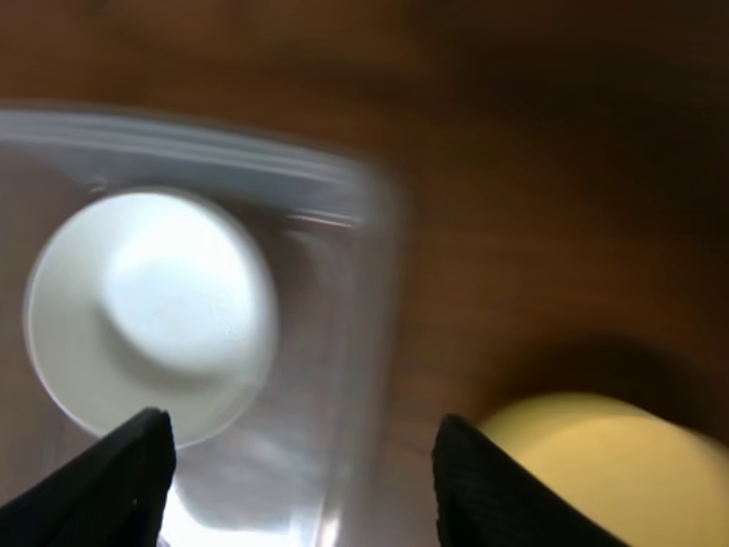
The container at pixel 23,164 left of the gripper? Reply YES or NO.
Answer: YES
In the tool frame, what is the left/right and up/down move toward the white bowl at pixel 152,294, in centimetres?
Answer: 7.7 left; 4.7 down
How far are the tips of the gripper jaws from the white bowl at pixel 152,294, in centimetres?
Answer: 18.2
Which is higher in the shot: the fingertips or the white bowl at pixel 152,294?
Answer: the white bowl at pixel 152,294
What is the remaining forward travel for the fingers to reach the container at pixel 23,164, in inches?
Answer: 9.3
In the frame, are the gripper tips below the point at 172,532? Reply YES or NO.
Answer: NO
